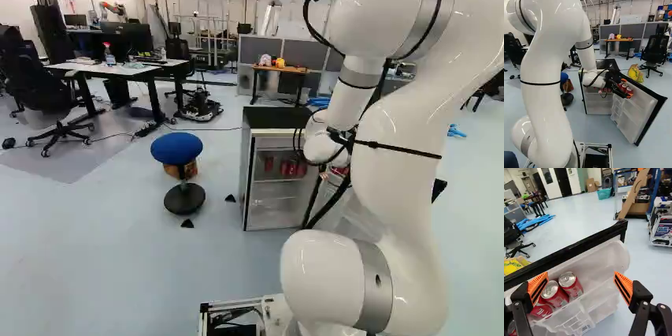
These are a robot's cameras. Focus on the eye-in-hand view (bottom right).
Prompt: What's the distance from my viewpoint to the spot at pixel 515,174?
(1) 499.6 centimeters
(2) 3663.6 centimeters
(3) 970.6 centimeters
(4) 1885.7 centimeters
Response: (1)

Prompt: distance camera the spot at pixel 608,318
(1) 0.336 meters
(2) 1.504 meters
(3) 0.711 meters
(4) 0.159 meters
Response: (3)

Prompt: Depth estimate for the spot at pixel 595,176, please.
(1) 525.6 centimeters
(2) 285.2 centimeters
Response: (1)

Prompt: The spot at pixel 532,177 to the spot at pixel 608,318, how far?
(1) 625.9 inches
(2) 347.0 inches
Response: (2)

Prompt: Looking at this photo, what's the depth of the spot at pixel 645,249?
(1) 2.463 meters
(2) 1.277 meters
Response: (2)

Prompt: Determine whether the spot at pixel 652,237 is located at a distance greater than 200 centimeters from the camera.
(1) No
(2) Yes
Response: (1)

